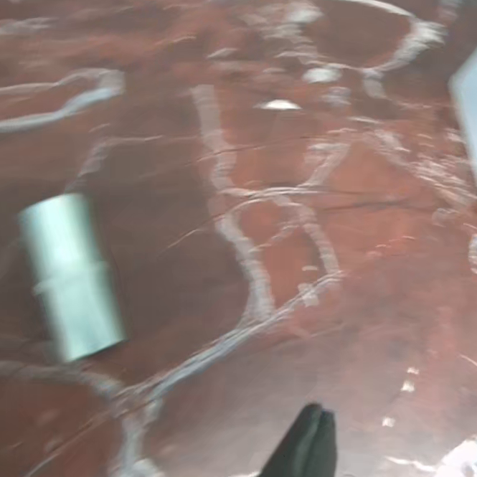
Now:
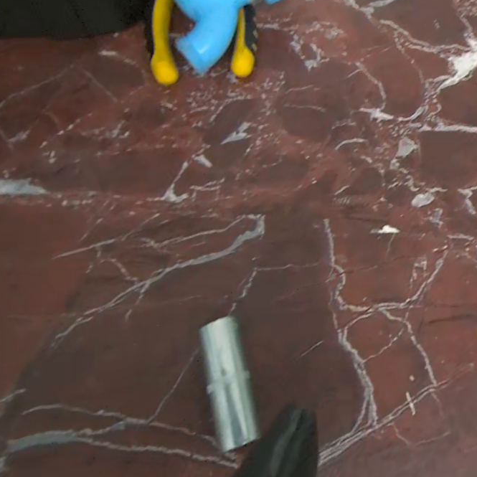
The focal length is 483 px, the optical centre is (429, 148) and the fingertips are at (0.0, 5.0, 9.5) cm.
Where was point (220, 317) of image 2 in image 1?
[52, 197]
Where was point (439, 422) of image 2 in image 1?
[338, 312]
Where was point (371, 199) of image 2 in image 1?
[257, 68]
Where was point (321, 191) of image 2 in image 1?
[194, 50]
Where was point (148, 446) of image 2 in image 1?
out of view
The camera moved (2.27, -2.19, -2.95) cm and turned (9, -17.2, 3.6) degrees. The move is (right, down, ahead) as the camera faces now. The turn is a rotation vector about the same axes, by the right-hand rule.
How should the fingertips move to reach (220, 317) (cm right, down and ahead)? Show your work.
In image 1: (52, 197)
Lens distortion: small, but non-square pixels can throw off triangulation
Estimated depth ~ 22.1 cm
Right of the camera ~ -9.6 cm
Down from the camera ~ 7.3 cm
From the fingertips = (right, down, depth) - fingertips = (-9.6, 7.3, 22.1) - (0.0, 5.0, 9.5) = (-9.6, 2.3, 12.6) cm
Between the fingers? no
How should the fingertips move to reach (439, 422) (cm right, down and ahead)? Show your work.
In image 1: (338, 312)
Lens distortion: small
Without the rotation = (338, 312) rotated by (-9, 17.2, -3.6) degrees = (497, 402)
Parallax in x = 497 - 439 = 58 px
Pixels from centre = 497 - 429 = 68 px
Depth = (focal length * move right - pixels from centre * move ahead) / parallax = (483 * 2.27 - 68 * (-2.95)) / 58 = (1096.41 - (-200.6)) / 58 = 1297.01 / 58 = 22.4 cm
Right of the camera ~ 0.5 cm
Down from the camera ~ 11.9 cm
From the fingertips = (right, down, depth) - fingertips = (0.5, 11.9, 22.4) - (0.0, 5.0, 9.5) = (0.5, 6.9, 12.9) cm
Between the fingers? no
